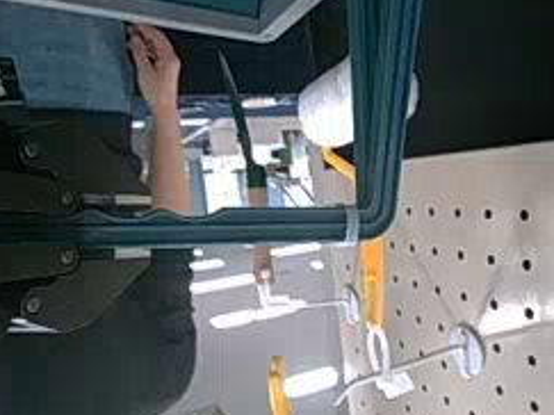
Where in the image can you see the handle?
[386, 92]

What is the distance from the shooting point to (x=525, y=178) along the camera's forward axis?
26.3cm

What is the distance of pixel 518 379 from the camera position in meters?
0.281

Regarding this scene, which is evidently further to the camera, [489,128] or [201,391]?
[201,391]

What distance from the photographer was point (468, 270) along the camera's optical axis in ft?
1.039

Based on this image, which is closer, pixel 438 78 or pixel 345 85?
pixel 345 85

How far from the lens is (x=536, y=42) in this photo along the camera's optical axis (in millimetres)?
264

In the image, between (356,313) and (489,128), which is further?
(356,313)

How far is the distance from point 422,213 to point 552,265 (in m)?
0.121

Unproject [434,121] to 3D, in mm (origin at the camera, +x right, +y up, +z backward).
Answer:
(118, 64, -362)

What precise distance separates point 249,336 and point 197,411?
62.6cm

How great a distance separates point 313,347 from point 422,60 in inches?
141.74

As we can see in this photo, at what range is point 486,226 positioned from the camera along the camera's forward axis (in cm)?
29.6

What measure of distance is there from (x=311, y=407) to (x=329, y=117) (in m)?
3.649

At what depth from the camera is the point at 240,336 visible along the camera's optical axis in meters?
3.700

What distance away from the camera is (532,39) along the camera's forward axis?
0.877ft

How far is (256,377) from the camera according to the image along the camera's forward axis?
359.3 cm

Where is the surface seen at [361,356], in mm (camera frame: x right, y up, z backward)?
(84, -149, -480)
